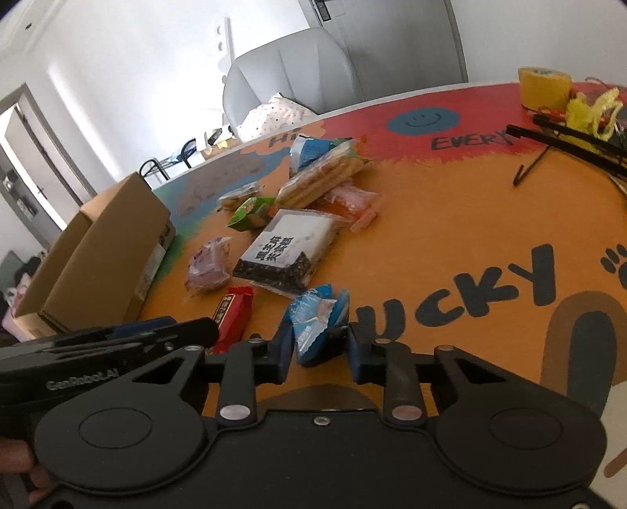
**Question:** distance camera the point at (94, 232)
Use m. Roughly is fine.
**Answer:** Measured from the camera, the point at (94, 232) is 0.22 m away.

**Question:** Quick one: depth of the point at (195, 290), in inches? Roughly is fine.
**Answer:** In this image, the depth of the point at (195, 290) is roughly 10 in.

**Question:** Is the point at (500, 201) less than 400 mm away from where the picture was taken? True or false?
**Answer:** true

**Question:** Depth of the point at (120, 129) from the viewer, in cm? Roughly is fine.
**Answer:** The depth of the point at (120, 129) is 187 cm.

